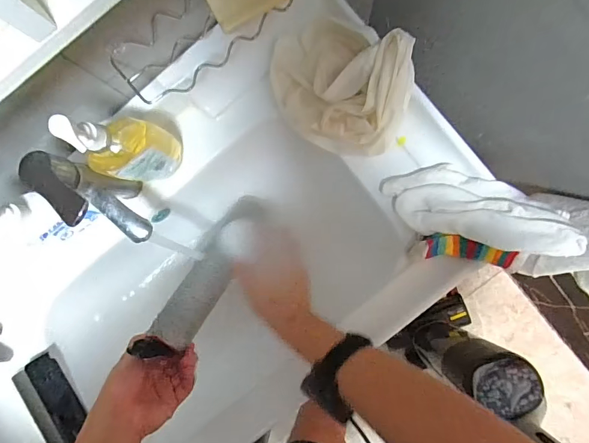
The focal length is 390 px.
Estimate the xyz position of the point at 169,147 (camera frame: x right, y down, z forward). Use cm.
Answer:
(-16.8, -10.0, 52.3)

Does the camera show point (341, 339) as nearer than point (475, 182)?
Yes

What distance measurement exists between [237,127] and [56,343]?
0.440 meters

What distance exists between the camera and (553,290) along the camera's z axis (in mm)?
1296

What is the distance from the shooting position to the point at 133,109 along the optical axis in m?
0.517

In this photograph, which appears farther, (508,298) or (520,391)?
(508,298)

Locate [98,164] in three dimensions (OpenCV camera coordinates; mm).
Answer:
(-233, -68, 463)

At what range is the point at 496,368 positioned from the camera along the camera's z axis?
659mm

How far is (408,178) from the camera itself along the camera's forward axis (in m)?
0.537

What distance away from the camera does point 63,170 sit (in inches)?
16.28

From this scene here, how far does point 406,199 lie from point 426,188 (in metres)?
0.031

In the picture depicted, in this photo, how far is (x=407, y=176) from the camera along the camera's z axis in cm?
54.3

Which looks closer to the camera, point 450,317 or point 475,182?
point 475,182

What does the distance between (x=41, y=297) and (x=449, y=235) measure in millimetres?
627

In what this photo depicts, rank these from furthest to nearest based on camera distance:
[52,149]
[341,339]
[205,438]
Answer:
[205,438], [52,149], [341,339]

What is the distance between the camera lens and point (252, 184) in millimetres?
679

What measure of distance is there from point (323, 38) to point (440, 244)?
0.328 meters

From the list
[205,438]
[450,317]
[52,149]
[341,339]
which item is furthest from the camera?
[450,317]

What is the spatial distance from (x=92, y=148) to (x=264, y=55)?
277 millimetres

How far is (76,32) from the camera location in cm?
23.1

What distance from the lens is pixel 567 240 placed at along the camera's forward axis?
46.2cm

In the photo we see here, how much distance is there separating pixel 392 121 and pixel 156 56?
0.307 metres

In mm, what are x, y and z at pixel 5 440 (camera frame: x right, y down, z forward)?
(-449, 339, 604)
